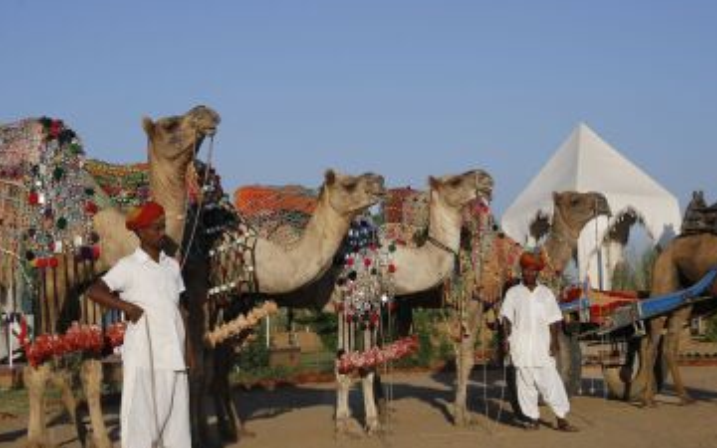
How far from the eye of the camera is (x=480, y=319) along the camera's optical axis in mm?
12670

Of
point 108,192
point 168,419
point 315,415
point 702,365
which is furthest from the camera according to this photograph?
point 702,365

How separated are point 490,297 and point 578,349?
6.73ft

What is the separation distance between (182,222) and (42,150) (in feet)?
4.17

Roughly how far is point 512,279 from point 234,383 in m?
7.20

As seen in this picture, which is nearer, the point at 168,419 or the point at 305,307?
the point at 168,419

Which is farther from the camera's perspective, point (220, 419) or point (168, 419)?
point (220, 419)

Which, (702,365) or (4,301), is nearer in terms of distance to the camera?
(4,301)

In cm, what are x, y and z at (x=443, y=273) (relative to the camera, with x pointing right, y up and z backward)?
(84, -49, -1227)

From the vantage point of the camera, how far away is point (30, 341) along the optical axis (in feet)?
32.8

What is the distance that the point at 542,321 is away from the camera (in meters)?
12.2

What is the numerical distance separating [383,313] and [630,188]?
1396 cm

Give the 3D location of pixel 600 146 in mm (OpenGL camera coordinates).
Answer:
(5175, 1659, -26592)

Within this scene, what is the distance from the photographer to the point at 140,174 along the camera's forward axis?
11132 millimetres

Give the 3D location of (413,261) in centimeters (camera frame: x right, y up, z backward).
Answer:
(54, -38, -1225)

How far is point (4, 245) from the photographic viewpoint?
32.7 feet

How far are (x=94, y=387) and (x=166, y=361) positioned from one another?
1.39 meters

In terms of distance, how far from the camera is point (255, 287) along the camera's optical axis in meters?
11.2

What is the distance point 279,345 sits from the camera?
2690 cm

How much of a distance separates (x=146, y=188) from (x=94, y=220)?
0.73 metres

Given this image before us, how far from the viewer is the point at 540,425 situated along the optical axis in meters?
12.6

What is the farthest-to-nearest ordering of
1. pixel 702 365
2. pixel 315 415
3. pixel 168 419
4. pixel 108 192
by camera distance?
pixel 702 365, pixel 315 415, pixel 108 192, pixel 168 419

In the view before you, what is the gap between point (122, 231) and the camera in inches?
408
